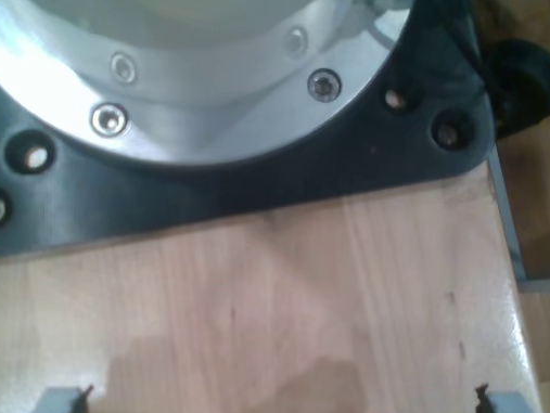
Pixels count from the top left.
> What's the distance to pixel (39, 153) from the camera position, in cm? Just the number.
16.9
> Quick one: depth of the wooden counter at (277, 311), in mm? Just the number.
173
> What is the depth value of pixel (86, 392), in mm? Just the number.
169
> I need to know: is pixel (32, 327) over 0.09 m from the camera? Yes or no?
yes
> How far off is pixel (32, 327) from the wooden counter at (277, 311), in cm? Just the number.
6.2
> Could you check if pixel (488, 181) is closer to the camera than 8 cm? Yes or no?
no
